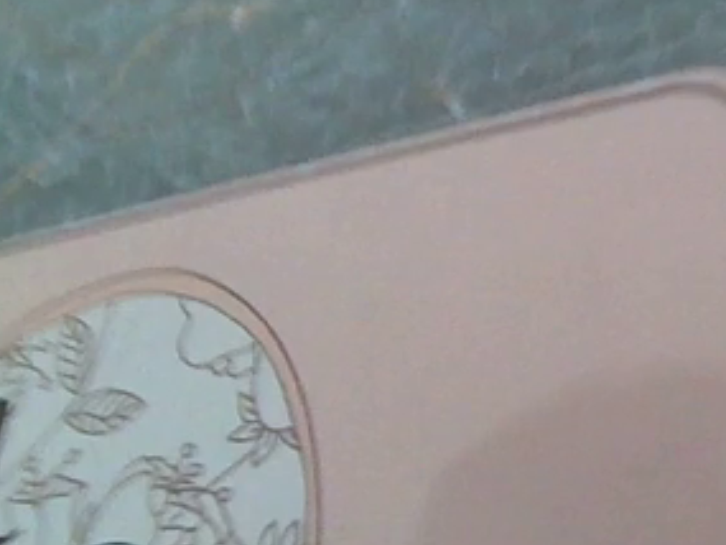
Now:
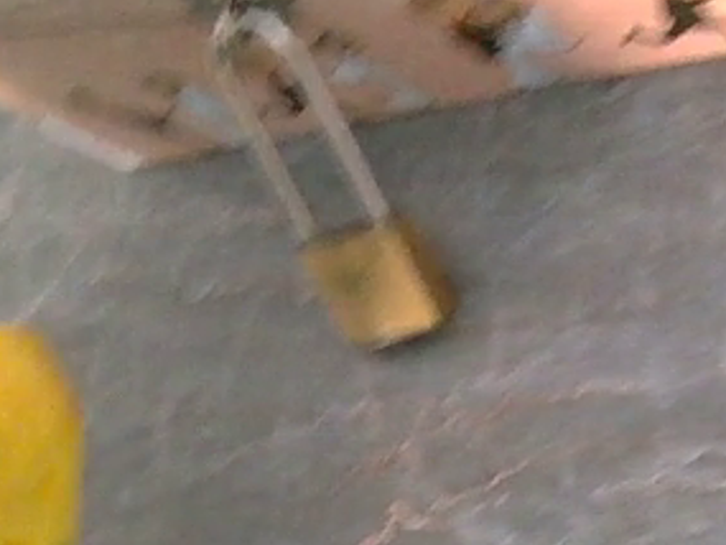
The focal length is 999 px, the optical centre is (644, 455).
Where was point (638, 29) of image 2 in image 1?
out of view
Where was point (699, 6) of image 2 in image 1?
out of view
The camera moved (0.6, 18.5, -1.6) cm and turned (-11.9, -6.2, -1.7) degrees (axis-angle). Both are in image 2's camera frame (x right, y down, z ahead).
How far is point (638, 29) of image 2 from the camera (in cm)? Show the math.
In image 1: out of view, so can't triangulate
Depth by eye: about 20.0 cm
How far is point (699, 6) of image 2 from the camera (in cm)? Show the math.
In image 1: out of view, so can't triangulate
Depth by eye: about 19.1 cm
